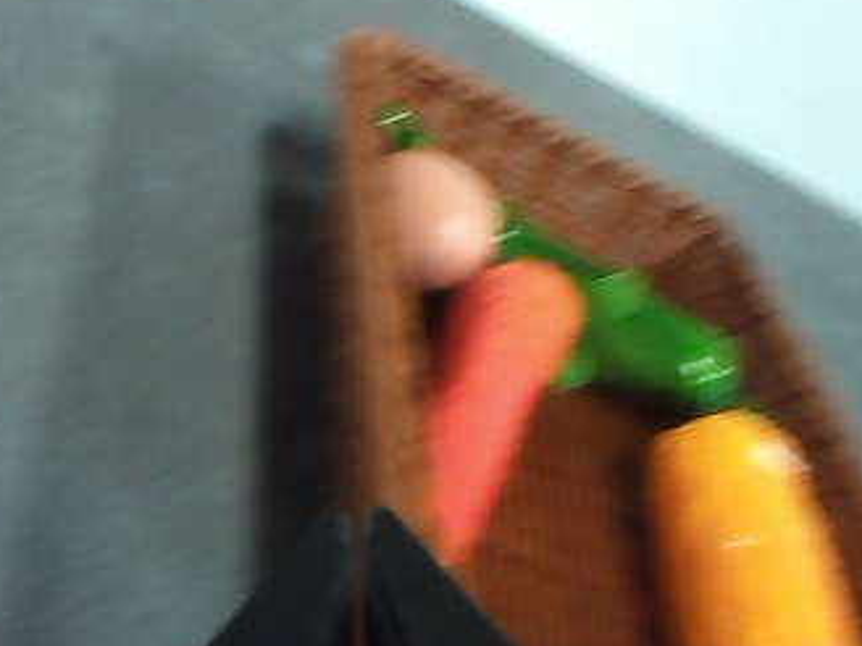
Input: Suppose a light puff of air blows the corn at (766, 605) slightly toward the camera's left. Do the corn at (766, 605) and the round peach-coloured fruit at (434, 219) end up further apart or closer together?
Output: closer together
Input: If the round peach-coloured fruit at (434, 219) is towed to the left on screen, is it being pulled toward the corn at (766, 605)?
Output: no
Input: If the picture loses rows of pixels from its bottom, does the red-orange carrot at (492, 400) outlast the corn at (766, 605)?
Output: yes
